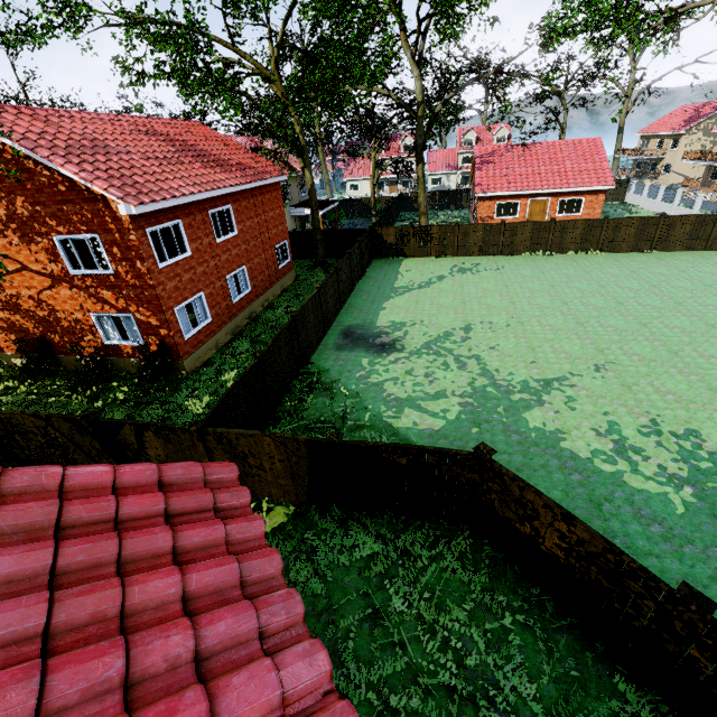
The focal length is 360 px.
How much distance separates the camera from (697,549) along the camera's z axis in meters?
7.54

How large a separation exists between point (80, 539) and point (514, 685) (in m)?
6.73

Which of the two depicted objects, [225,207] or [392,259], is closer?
[225,207]

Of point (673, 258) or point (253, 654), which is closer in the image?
point (253, 654)

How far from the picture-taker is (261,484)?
8992 millimetres

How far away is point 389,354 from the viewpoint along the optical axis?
15.5 metres

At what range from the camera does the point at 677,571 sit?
7.19 metres

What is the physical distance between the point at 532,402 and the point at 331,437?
25.5ft

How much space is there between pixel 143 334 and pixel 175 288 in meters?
2.30

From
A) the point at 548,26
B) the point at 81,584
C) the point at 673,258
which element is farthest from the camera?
the point at 548,26

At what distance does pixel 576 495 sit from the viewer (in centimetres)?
885

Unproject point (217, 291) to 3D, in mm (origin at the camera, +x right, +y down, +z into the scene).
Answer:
(-6637, -3146, 16922)

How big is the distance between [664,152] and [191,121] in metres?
64.2

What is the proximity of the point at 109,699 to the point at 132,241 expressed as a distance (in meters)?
13.3

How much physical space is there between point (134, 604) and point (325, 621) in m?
4.91

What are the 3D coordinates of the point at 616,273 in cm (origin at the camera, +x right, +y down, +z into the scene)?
(1571, -515, 2181)

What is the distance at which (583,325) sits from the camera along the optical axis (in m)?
16.4

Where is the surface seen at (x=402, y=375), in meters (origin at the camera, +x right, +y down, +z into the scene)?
(1.72, 0.68, 13.97)

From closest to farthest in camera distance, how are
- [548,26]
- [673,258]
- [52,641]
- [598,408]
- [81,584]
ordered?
1. [52,641]
2. [81,584]
3. [598,408]
4. [673,258]
5. [548,26]

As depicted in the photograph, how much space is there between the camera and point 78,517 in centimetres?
365

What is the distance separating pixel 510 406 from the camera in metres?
11.9

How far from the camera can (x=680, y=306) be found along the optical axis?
17.3 meters

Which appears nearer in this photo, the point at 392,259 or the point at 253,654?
the point at 253,654
